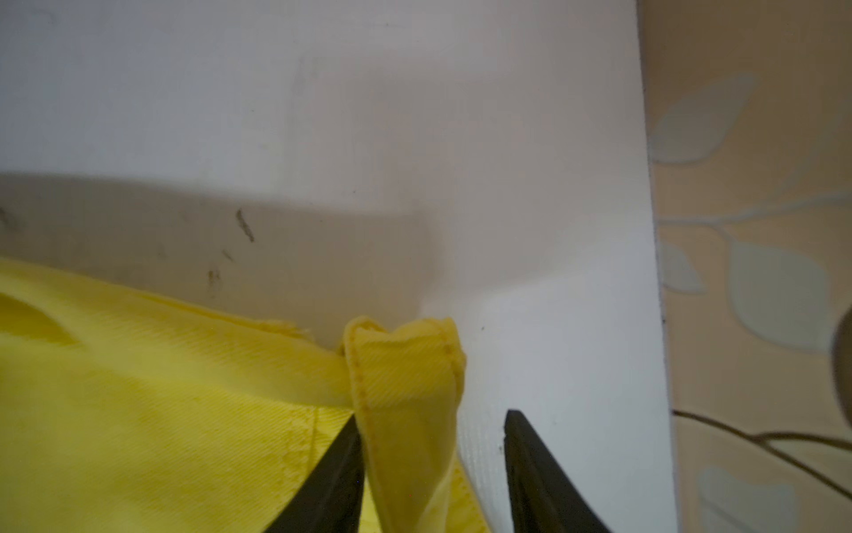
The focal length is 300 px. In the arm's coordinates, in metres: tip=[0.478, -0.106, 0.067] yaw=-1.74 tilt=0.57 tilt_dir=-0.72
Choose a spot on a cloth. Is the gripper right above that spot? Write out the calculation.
Cloth: pixel (175, 411)
Spot straight below the gripper: (399, 374)
Offset right in the image ~ -0.083 m
Offset up in the image ~ -0.001 m
Image right, in the arm's axes = (cos(yaw), sin(yaw)) = (cos(-1.74), sin(-1.74)) = (-0.168, -0.986)
Image up, in the arm's axes = (-sin(yaw), cos(yaw)) = (0.986, -0.168)
Move = offset right * image right + offset up * image up = -0.083 * (-0.168, -0.986) + (-0.001) * (0.986, -0.168) = (0.013, 0.082) m
Target = tip + move = (0.478, -0.106) + (0.013, 0.082) = (0.491, -0.024) m
Distance to move = sqrt(0.013**2 + 0.082**2) = 0.083 m
Lined up (within 0.02 m)? 0.083 >= 0.02, so no
